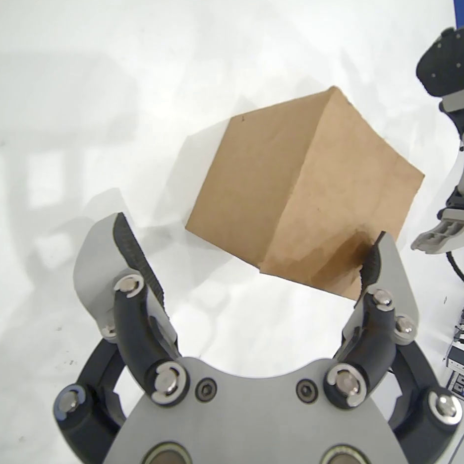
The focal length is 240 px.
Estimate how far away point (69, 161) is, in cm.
10.9
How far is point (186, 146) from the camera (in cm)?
14.2
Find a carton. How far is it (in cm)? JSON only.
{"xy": [304, 190], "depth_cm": 9.4}
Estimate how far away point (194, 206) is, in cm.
15.2
